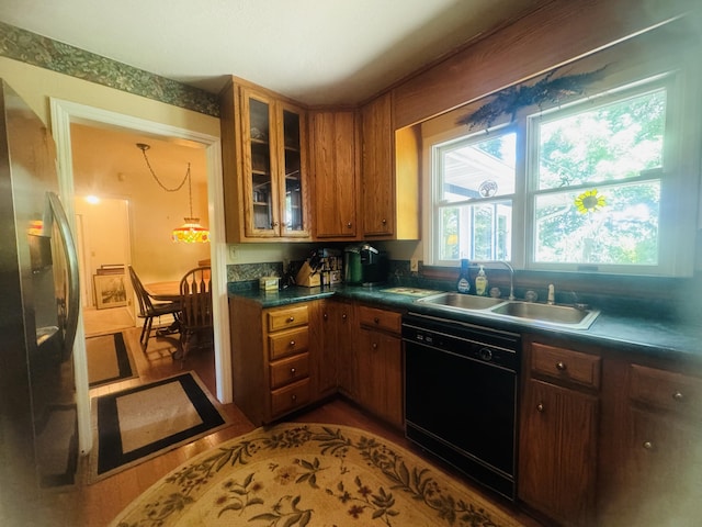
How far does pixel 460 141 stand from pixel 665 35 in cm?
106

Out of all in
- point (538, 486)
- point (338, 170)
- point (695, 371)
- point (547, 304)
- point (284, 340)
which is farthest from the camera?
point (338, 170)

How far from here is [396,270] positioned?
101 inches

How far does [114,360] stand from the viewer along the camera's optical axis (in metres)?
3.19

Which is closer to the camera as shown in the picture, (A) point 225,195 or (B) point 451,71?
(B) point 451,71

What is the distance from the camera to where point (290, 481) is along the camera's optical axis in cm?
156

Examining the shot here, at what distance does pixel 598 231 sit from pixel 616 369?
2.90 feet

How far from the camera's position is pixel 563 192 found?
5.55 ft

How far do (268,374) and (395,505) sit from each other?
3.45ft

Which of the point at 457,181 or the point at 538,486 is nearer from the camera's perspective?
the point at 538,486

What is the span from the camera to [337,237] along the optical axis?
2.48 metres

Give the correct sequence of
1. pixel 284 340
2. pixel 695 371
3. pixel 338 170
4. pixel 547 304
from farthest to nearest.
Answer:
pixel 338 170
pixel 284 340
pixel 547 304
pixel 695 371

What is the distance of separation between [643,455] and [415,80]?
2252mm

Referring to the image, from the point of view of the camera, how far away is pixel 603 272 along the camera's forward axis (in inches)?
60.5

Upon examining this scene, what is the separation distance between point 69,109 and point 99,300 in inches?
215

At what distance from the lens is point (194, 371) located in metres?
2.93

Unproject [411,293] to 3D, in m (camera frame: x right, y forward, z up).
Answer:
(0.45, 2.10, -0.22)

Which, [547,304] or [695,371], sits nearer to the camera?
[695,371]

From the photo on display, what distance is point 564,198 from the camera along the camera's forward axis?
1708 millimetres

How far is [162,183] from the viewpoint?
16.4ft

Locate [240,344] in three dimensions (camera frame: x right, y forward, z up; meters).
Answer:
(-0.85, 2.17, -0.62)

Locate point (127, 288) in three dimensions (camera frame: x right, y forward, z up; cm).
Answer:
(-437, 551, -48)

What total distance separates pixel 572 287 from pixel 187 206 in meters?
6.03
